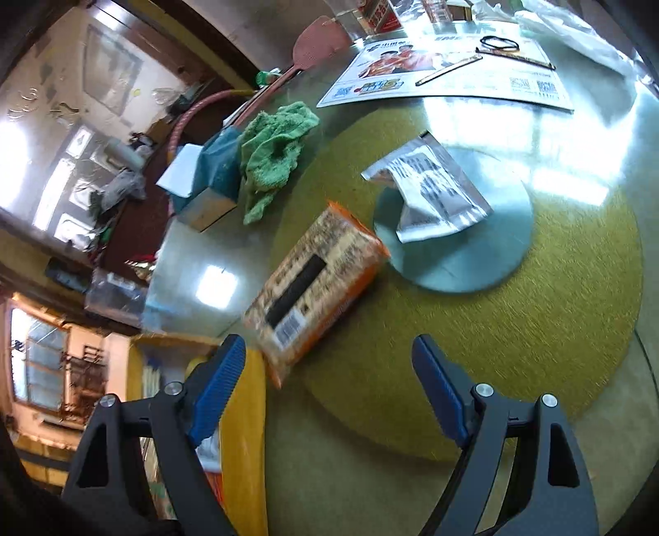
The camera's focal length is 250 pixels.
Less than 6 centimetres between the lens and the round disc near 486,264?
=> nope
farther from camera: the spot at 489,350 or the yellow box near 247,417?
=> the yellow box near 247,417
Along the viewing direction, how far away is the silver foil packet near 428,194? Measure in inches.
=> 6.0 inches
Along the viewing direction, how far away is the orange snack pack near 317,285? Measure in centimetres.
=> 16.4 centimetres
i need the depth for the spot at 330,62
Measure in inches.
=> 14.5 inches
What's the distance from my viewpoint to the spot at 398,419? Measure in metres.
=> 0.134 metres
